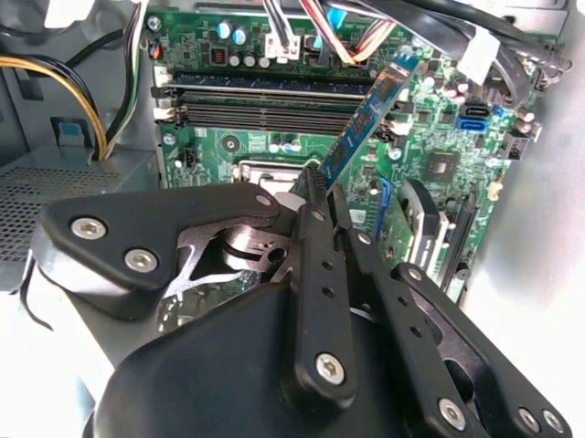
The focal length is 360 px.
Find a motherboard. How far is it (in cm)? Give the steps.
Pixel: (247, 111)
Endpoints: (151, 54), (499, 192)
Span in the image = √((499 - 151)² + (192 - 54)²) = 374 px
Actual span ≈ 24.7 cm
Distance = focal length × actual span / span in the image = 360 × 24.7 / 374 = 23.8 cm
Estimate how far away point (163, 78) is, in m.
0.214
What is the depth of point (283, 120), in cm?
23.7
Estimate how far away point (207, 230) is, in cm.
9.8
